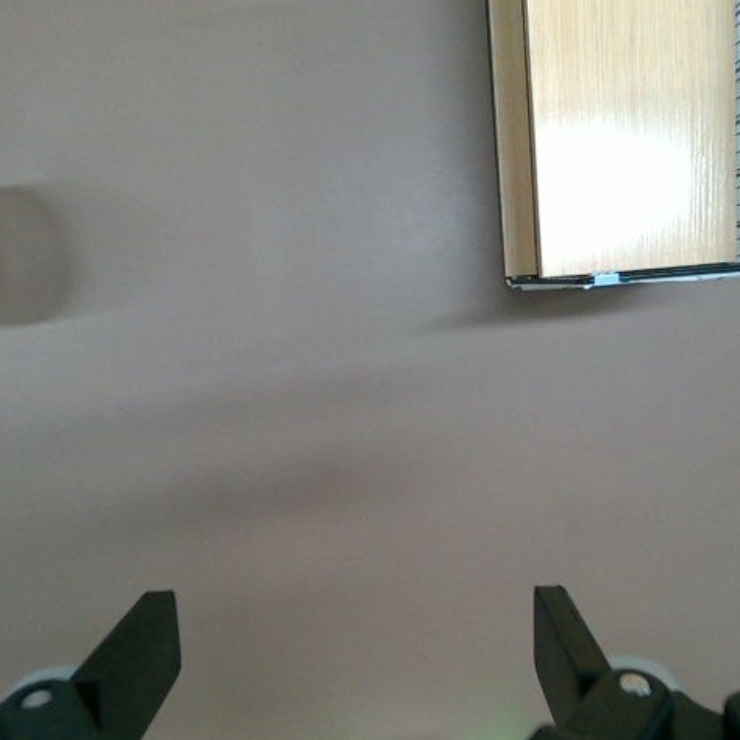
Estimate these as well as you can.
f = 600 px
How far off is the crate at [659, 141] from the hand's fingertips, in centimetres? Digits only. 44.2
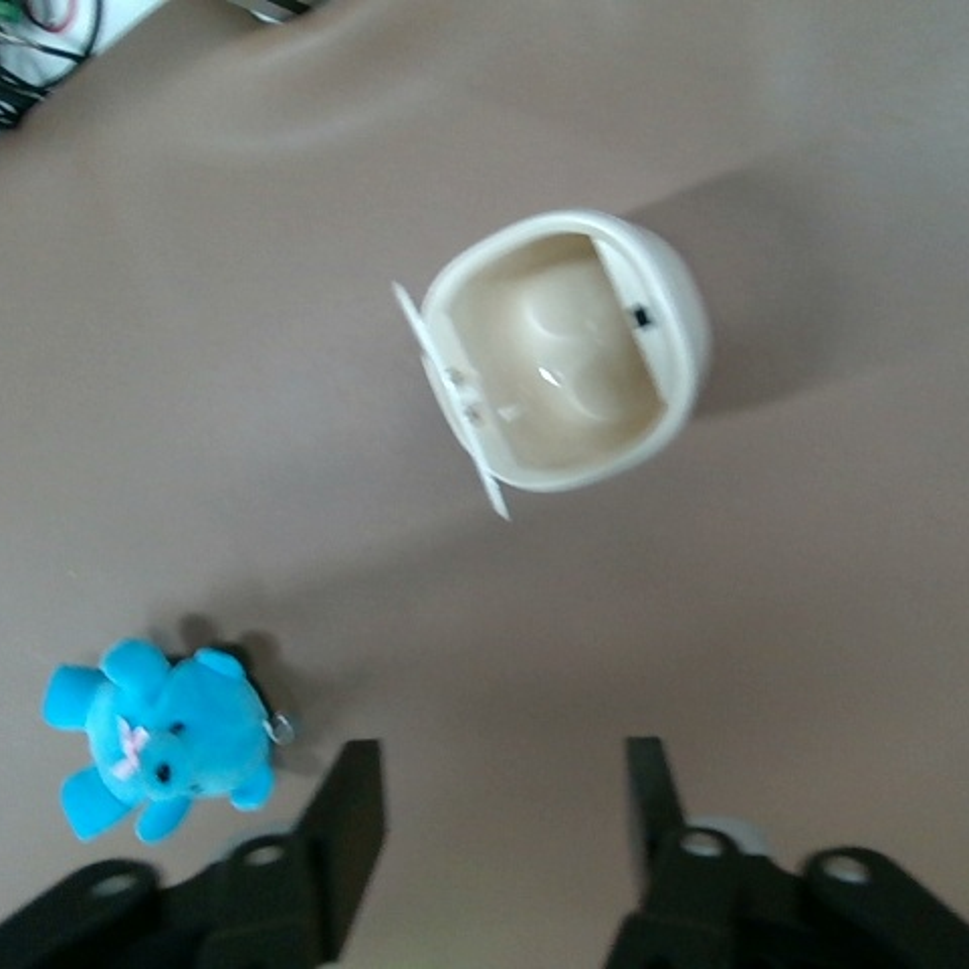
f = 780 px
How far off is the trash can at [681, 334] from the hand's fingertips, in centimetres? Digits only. 25.4
